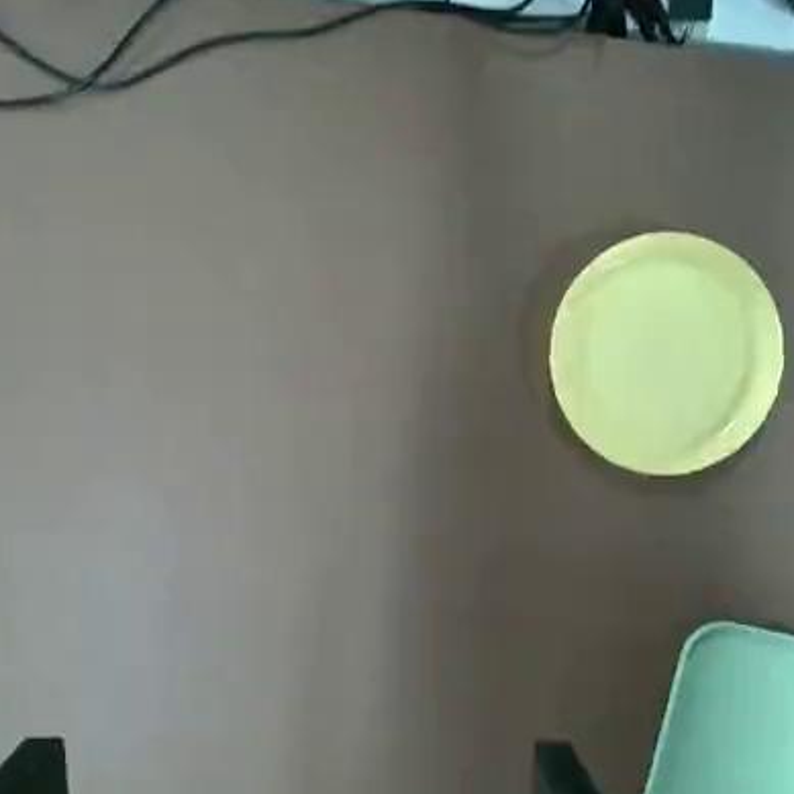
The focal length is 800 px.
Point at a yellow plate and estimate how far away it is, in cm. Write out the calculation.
Pixel: (666, 331)
Endpoints: (666, 233), (666, 474)
Size in the image = 474 - 233 = 241 px
Physical size ≈ 18.6 cm
Depth = focal length × physical size / size in the image = 800 × 18.6 / 241 = 61.7 cm
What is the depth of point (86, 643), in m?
0.62
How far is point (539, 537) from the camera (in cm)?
63.2
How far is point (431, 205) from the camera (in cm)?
61.3
